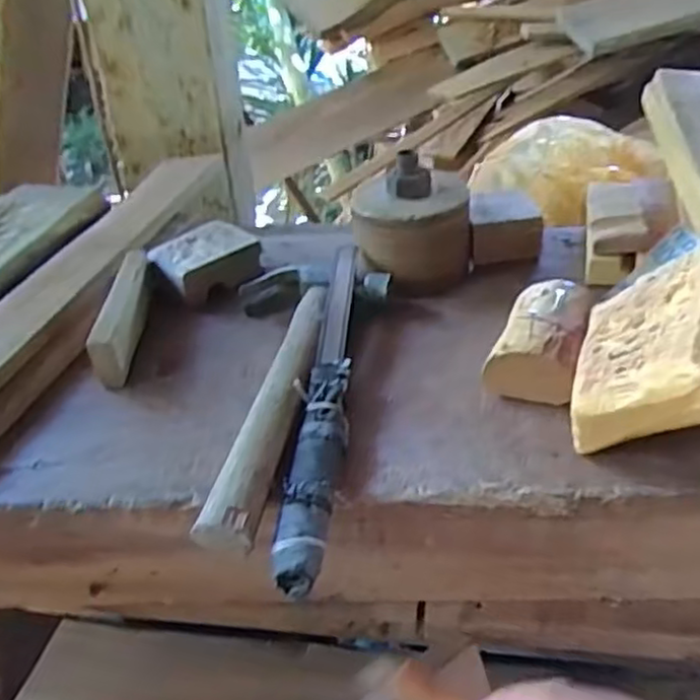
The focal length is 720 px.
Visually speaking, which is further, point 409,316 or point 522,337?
point 409,316

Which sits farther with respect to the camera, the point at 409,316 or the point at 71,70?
the point at 71,70

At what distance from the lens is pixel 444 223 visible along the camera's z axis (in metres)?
0.59

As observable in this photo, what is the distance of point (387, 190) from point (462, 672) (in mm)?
365

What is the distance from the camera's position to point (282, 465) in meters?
0.43

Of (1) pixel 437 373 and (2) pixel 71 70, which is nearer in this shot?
(1) pixel 437 373

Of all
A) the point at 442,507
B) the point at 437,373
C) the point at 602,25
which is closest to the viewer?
the point at 442,507

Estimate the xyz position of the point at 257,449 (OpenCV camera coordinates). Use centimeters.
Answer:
(-5.6, 6.0, 43.3)

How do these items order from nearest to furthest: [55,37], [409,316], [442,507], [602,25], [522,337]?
[442,507] < [522,337] < [409,316] < [55,37] < [602,25]

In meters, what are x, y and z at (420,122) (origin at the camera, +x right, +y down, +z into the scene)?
(0.245, -0.792, 2.499)

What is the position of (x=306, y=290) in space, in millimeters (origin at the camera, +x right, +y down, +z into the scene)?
(-35, -48, 584)

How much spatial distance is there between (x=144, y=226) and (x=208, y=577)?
365mm

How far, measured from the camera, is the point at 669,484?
409mm

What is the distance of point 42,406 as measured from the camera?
1.668ft

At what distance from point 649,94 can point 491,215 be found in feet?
0.89

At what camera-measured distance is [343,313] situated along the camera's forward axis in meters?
0.54

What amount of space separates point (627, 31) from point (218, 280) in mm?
1845

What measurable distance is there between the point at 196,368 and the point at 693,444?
34.4cm

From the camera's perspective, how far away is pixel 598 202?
0.63 meters

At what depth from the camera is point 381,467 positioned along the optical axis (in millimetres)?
446

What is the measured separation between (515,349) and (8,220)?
475 millimetres

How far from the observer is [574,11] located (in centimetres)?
210.7

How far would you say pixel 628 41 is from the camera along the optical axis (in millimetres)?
2016
